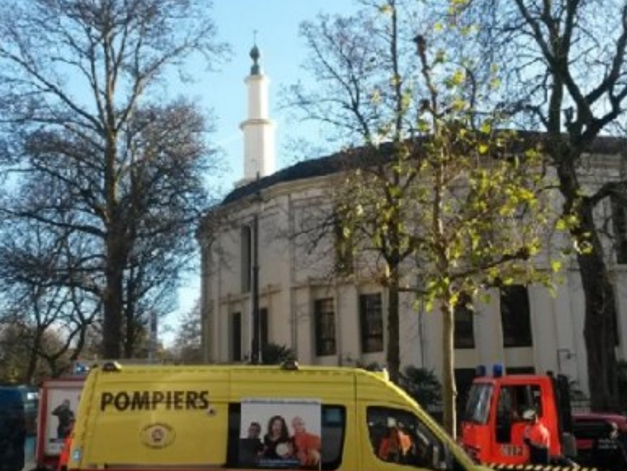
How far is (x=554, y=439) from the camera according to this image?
17175 millimetres

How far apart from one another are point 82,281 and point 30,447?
33.9 feet

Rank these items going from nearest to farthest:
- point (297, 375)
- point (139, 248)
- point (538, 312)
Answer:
point (297, 375) < point (139, 248) < point (538, 312)

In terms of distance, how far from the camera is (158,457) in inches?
358

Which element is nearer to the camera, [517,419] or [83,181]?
[517,419]

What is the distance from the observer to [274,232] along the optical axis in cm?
4898

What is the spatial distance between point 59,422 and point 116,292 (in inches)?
410

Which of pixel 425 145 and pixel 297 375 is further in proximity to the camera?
pixel 425 145

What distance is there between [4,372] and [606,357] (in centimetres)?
4749

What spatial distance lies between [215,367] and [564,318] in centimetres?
3585

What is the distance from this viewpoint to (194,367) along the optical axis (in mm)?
9503

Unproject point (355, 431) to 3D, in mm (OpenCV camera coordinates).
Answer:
(447, 2063, 9299)

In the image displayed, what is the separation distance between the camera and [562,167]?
2686 centimetres

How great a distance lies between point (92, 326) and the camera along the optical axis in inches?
2037

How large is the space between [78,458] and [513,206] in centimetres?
1067

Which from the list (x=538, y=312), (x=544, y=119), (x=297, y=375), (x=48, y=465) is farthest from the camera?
(x=538, y=312)

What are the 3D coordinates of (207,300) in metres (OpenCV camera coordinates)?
(-6.84, 4.21, 57.03)

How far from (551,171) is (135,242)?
1716 centimetres

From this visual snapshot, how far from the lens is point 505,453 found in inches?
658

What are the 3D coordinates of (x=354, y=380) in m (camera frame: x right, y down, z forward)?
(0.44, 1.57, 9.53)

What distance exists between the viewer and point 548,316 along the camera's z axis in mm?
43076

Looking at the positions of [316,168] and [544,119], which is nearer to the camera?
[544,119]

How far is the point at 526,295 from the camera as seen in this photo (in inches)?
1737
